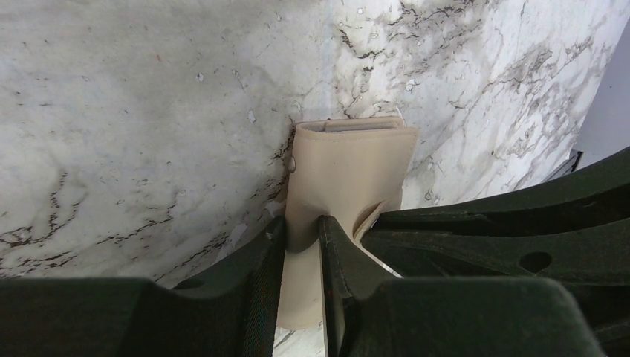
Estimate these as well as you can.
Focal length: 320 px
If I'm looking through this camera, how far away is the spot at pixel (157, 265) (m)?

0.117 metres

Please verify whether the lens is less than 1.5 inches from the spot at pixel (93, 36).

No

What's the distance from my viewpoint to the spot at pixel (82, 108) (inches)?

3.3 inches

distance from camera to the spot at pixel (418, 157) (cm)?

21.4 centimetres

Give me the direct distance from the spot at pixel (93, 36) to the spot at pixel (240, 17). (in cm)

4.2 centimetres

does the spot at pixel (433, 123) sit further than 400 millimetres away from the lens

No

